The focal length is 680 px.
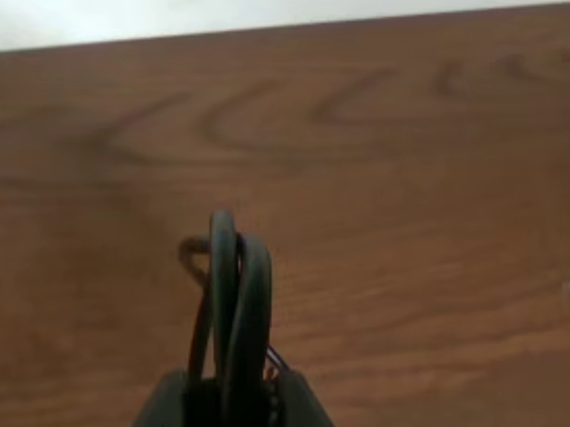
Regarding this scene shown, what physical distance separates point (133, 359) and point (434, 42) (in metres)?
0.43

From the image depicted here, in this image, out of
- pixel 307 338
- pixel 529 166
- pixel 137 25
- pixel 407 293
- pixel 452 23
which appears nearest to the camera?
pixel 307 338

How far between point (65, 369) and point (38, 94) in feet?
0.75

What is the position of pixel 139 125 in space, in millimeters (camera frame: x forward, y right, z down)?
(545, -120, -73)

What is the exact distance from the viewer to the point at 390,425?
483 millimetres

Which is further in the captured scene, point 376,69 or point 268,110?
point 376,69

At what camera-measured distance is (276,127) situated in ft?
1.90

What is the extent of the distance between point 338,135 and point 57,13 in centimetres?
25.9

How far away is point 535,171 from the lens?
633 mm

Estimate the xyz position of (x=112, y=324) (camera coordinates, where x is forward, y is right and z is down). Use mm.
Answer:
(463, -119, 76)

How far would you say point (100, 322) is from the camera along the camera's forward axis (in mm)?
461

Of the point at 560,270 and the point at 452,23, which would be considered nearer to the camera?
the point at 560,270

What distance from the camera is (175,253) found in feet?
1.64

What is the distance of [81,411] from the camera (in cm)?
43.2

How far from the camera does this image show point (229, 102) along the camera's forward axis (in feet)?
1.90

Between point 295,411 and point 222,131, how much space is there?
0.49 m

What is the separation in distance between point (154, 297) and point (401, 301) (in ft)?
0.62

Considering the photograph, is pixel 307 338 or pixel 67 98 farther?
pixel 67 98

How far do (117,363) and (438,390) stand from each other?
23.1cm

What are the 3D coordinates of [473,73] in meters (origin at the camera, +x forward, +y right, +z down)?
(0.675, 0.185, -0.139)

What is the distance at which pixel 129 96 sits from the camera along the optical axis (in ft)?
1.82

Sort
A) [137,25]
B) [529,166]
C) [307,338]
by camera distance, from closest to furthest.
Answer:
[307,338] < [137,25] < [529,166]

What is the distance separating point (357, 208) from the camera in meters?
0.56
